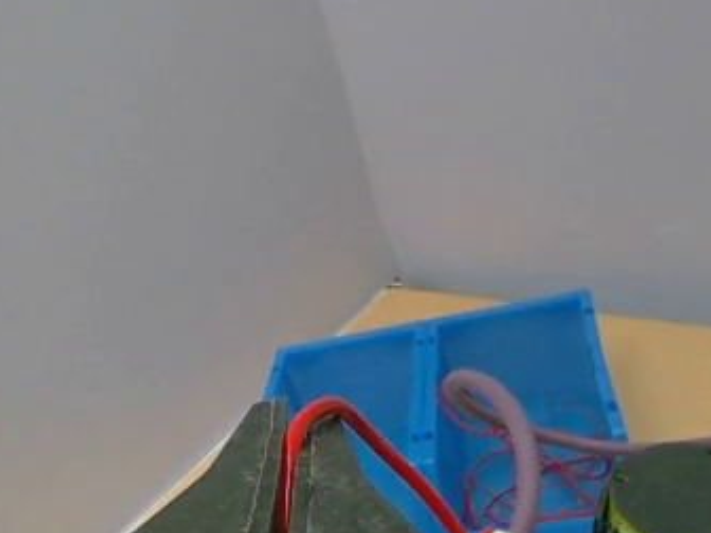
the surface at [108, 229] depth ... 77.1 cm.
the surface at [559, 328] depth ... 76.7 cm.
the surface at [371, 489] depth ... 10.0 cm.
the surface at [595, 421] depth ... 75.7 cm.
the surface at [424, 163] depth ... 100.0 cm.
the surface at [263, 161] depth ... 91.7 cm.
